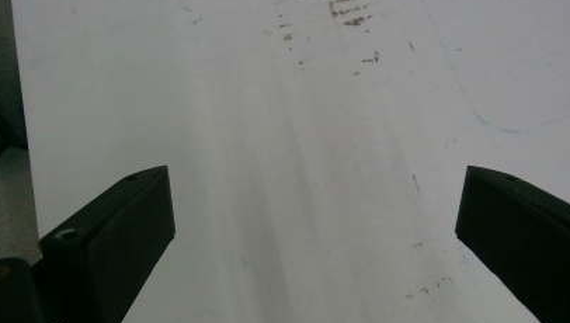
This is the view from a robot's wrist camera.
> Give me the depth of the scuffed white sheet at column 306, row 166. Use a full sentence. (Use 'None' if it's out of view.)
The distance between the lens and the scuffed white sheet at column 306, row 166 is 204 mm.
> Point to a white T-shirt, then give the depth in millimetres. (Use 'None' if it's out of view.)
None
